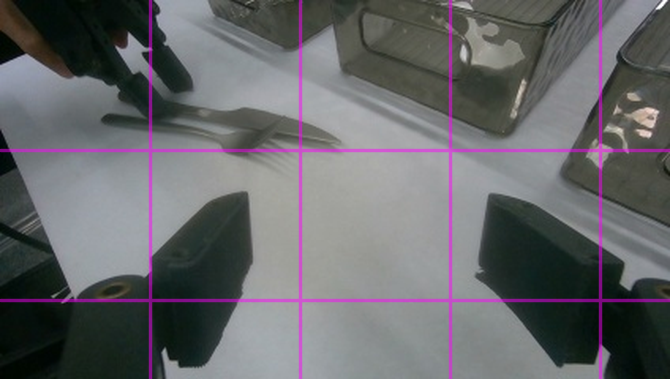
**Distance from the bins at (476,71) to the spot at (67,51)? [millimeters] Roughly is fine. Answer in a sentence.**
The distance is about 257 mm.

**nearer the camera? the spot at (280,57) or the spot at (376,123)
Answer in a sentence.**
That's the spot at (376,123).

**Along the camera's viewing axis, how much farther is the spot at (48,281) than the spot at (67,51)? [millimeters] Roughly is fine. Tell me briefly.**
About 132 mm further away.

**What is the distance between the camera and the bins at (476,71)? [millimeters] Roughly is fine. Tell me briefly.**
Close to 201 mm.

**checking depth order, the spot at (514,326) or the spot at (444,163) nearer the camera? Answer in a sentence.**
The spot at (514,326) is in front.

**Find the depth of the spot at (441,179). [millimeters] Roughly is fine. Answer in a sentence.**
I'd say 212 mm.

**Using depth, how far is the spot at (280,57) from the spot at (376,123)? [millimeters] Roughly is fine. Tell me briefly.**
Approximately 136 mm.

